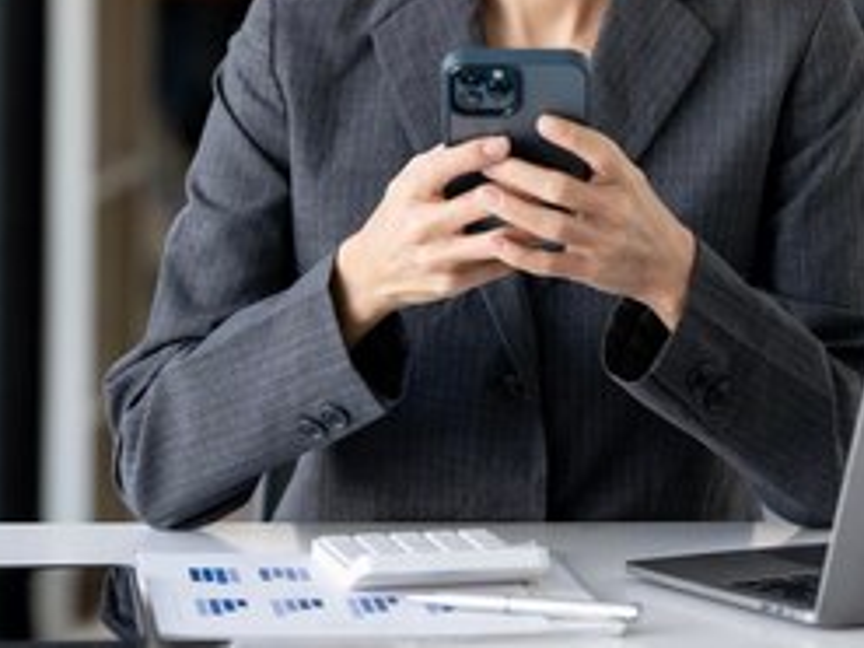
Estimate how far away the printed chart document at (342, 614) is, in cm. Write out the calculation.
Edges: (150, 620), (624, 623)
True span ≈ 28.4 cm
Span in pixels = √((624 − 150)² + (623 − 620)²) = 474 px
Focal length ≈ 4540 px
Distance = focal length × true span / span in pixels = 4540 × 28.4 / 474 = 272.0 cm
